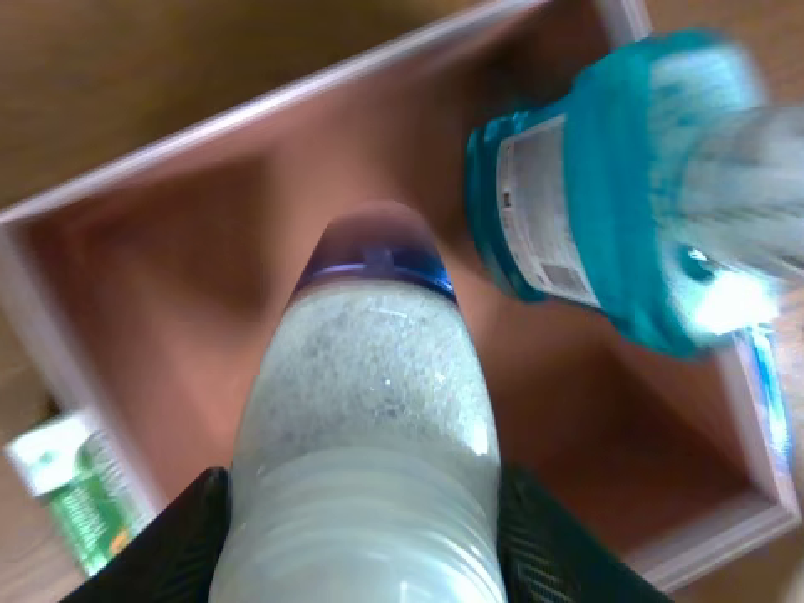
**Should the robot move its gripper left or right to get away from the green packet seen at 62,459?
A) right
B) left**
A

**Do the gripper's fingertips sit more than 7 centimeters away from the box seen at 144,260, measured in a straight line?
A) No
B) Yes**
B

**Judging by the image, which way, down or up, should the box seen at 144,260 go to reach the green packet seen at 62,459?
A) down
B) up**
A

